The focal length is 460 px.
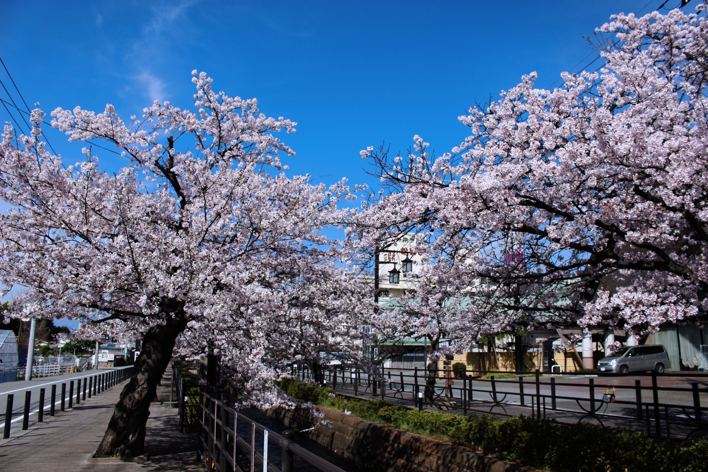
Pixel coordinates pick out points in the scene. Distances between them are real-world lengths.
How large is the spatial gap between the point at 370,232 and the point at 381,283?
35.3 metres

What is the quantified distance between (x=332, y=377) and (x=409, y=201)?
13701mm

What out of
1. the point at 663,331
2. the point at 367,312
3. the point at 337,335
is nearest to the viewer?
the point at 337,335

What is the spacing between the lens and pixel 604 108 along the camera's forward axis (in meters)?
6.45

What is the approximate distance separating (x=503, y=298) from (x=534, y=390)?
1442 cm

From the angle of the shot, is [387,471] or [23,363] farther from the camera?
[23,363]

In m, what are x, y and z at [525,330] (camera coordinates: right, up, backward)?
(2.84, -1.56, -7.66)

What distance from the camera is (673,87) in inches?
273

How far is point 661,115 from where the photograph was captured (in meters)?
6.37

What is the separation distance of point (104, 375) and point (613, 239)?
2770cm

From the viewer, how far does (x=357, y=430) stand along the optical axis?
11.7 m

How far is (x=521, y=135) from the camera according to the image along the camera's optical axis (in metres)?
7.05

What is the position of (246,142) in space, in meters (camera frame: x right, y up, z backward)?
(-2.43, 2.12, -10.49)

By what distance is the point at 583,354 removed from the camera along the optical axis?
3728 centimetres

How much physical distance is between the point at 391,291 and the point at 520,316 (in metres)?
40.7

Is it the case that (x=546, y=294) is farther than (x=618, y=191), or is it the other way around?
(x=546, y=294)

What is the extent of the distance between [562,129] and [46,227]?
806 centimetres

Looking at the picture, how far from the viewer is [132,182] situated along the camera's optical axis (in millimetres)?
8219

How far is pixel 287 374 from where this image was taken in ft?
30.6

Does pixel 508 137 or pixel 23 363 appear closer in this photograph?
pixel 508 137

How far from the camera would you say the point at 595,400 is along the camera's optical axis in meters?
8.04

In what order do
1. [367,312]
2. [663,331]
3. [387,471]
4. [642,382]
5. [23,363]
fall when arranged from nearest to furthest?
1. [387,471]
2. [367,312]
3. [642,382]
4. [663,331]
5. [23,363]

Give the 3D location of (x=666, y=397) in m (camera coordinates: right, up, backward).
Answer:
(11.91, -6.16, -17.61)
